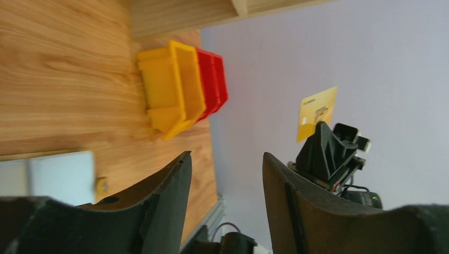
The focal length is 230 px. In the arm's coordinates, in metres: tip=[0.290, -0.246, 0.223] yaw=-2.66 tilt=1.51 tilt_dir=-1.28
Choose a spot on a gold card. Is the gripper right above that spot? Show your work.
Gold card: pixel (317, 104)
Going straight down, the gripper lands at: (9, 178)
Offset right in the image ≈ 0.112 m
Offset up in the image ≈ 0.098 m
Image right, in the arm's axes = (cos(yaw), sin(yaw)) = (cos(-2.66), sin(-2.66)) = (-0.886, -0.463)
Image up, in the arm's axes = (-sin(yaw), cos(yaw)) = (0.463, -0.886)
Move = offset right * image right + offset up * image up = 0.112 * (-0.886, -0.463) + 0.098 * (0.463, -0.886) = (-0.054, -0.139) m
Target = tip + move = (0.290, -0.246) + (-0.054, -0.139) = (0.236, -0.385) m
Distance to move = sqrt((-0.054)^2 + (-0.139)^2) = 0.149 m
Lined up (within 0.02 m)? 0.149 >= 0.02, so no
